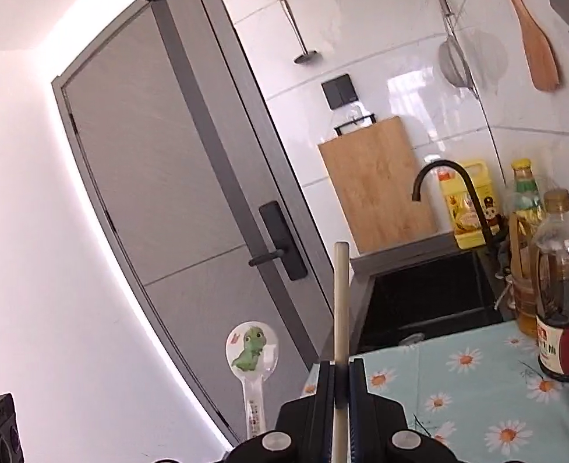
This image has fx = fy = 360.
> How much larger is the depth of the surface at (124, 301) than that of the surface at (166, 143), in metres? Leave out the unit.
0.25
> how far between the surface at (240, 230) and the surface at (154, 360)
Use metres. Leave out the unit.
0.79
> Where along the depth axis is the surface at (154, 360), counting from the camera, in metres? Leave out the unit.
1.53
